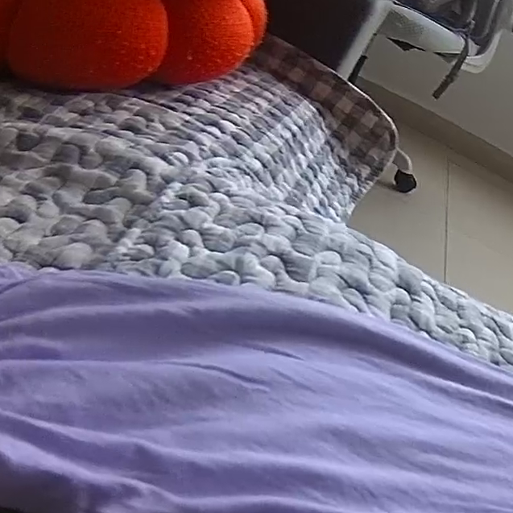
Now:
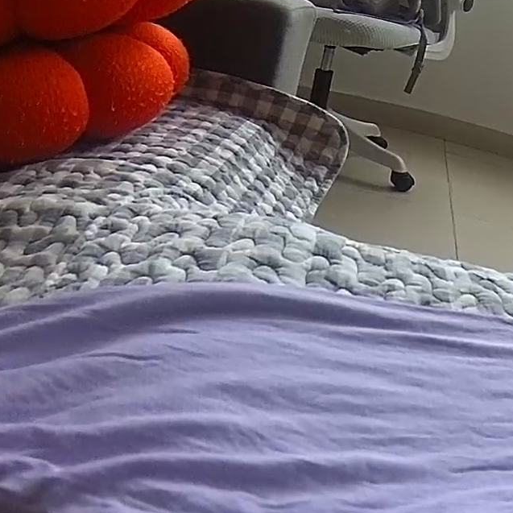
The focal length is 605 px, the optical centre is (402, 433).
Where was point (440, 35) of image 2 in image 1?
[480, 49]
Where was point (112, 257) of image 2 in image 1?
[193, 236]
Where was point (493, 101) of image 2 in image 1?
[507, 122]
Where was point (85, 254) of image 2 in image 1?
[164, 226]
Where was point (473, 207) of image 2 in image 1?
[466, 224]
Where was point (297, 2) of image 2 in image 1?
out of view
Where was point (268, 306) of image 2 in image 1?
[368, 341]
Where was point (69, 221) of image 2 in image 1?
[138, 176]
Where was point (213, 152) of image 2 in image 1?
[274, 129]
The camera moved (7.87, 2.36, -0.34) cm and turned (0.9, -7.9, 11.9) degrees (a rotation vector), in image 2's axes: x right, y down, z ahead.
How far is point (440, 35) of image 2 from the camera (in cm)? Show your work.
Match in image 1: (480, 49)
Lens distortion: too large to triangulate
Estimated depth ≈ 133.6 cm
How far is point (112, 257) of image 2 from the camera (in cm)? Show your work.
Match in image 1: (193, 236)
Lens distortion: too large to triangulate
Estimated depth ≈ 30.3 cm
